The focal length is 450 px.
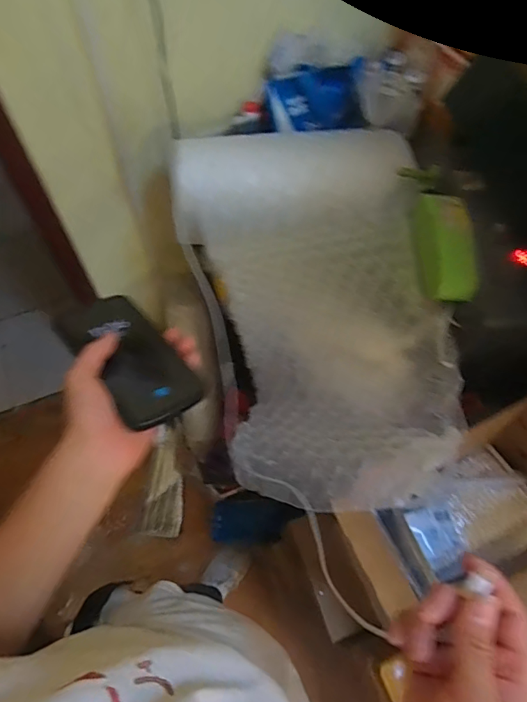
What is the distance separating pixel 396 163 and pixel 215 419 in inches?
32.04

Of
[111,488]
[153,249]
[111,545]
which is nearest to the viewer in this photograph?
[111,488]

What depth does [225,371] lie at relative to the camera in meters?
1.334

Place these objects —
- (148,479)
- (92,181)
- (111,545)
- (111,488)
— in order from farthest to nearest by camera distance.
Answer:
(148,479)
(111,545)
(92,181)
(111,488)

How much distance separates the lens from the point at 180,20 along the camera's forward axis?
27.25 inches

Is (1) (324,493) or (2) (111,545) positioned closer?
(1) (324,493)

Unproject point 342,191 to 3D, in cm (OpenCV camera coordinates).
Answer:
(13.1, -26.5, 74.5)

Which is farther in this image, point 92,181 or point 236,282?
point 92,181

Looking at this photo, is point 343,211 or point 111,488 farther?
point 343,211

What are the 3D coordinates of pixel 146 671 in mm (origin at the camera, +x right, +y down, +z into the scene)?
(-72, 197, 276)

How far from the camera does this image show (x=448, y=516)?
2.406 feet

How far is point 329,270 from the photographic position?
0.715 m

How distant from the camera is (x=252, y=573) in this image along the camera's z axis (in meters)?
1.274

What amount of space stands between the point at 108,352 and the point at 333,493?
0.348 m

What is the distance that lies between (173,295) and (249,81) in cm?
55.5

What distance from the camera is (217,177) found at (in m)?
0.757

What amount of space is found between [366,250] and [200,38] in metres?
0.447

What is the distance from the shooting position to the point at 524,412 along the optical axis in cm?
68.9

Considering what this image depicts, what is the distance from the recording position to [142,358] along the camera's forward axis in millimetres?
1036

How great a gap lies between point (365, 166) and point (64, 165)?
0.567m

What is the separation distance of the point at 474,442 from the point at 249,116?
733 millimetres

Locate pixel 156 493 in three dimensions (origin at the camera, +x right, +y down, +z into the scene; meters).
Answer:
(-0.335, 0.447, 1.403)

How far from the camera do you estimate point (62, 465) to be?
362 millimetres
